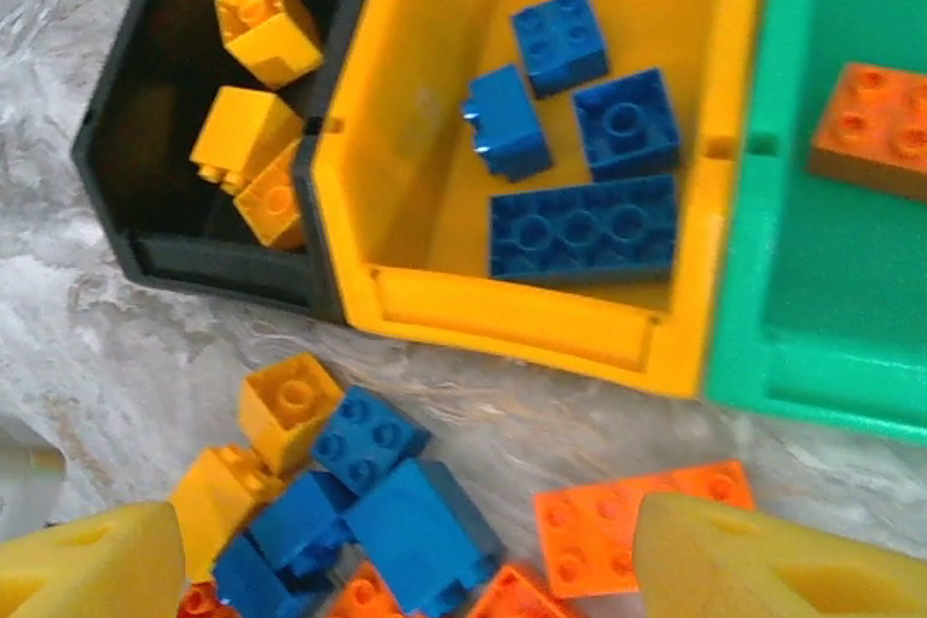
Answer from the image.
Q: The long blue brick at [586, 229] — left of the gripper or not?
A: no
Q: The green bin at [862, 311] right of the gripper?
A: yes
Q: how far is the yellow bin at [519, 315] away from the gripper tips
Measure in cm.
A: 12.7 cm
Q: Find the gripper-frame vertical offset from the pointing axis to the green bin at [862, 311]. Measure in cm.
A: down 2.6 cm
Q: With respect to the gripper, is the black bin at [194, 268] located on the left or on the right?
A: left
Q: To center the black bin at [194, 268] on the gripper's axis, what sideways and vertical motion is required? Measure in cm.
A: left 8.7 cm, down 4.5 cm
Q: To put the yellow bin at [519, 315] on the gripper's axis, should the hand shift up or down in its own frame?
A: down
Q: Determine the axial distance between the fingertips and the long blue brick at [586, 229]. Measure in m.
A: 0.147 m
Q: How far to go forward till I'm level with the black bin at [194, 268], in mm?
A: 188 mm
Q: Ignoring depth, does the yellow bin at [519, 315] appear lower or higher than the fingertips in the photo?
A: higher
